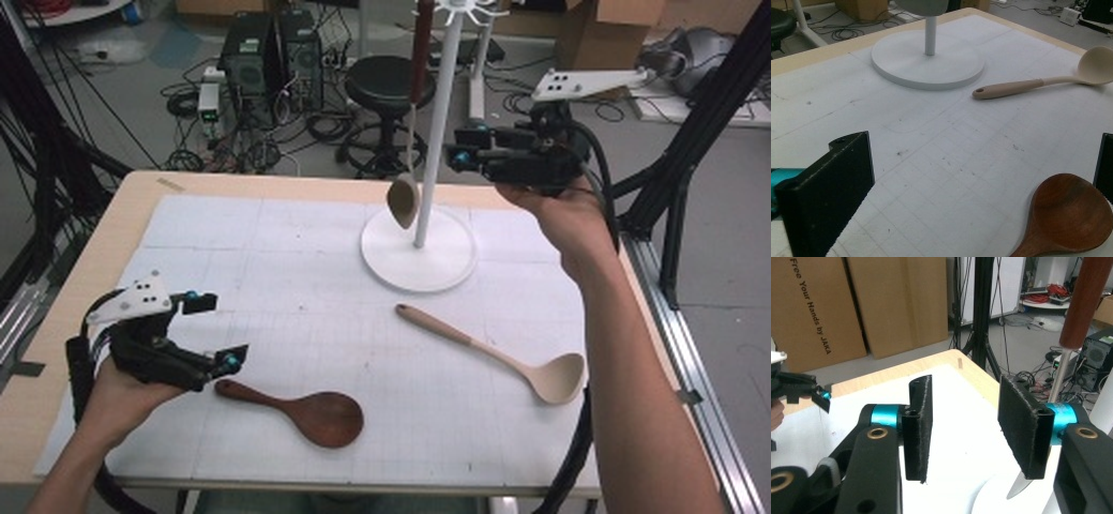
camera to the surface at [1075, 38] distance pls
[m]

2.295 m.

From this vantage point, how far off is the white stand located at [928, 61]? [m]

0.415 m.

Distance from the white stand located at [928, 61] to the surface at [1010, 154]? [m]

0.227 m.

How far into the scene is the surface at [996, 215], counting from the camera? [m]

0.227 m.

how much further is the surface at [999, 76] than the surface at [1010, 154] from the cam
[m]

0.135 m.

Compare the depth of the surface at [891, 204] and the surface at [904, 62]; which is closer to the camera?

The surface at [891, 204].

